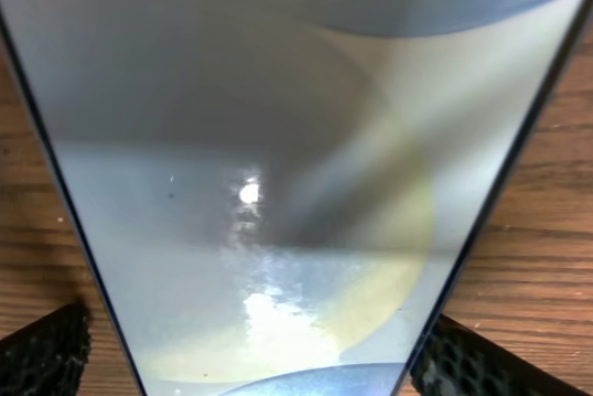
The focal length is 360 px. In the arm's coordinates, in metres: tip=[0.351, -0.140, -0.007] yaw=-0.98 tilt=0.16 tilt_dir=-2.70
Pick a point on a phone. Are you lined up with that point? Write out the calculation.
Phone: at (283, 136)
Spot straight below the gripper: (250, 325)
Error right in the picture: about 0.006 m
Error up in the picture: about 0.055 m
Picture right, in the arm's axes = (cos(yaw), sin(yaw)) = (cos(-0.98), sin(-0.98)) = (0.557, -0.830)
Picture up, in the arm's axes = (-sin(yaw), cos(yaw)) = (0.830, 0.557)
Move = error right * picture right + error up * picture up = 0.006 * (0.557, -0.830) + 0.055 * (0.830, 0.557) = (0.049, 0.026) m
New position = tip + move = (0.351, -0.140) + (0.049, 0.026) = (0.400, -0.114) m
Distance to move = sqrt(0.049^2 + 0.026^2) = 0.055 m
Lined up (within 0.02 m)? 0.055 >= 0.02, so no
